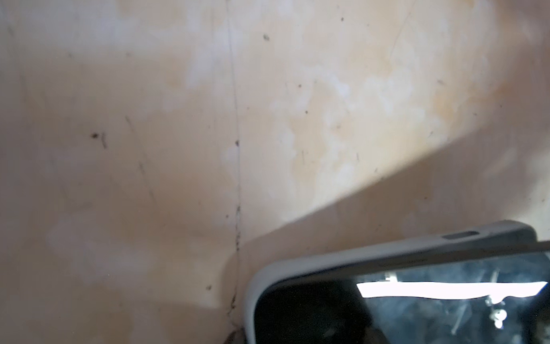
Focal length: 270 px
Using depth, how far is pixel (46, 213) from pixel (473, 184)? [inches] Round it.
7 inches
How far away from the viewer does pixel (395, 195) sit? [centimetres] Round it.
12 centimetres
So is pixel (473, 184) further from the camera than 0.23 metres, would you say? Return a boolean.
false
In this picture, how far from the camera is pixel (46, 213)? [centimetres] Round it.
8 centimetres
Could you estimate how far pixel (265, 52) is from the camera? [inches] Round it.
4 inches
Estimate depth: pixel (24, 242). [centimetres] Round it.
7 centimetres
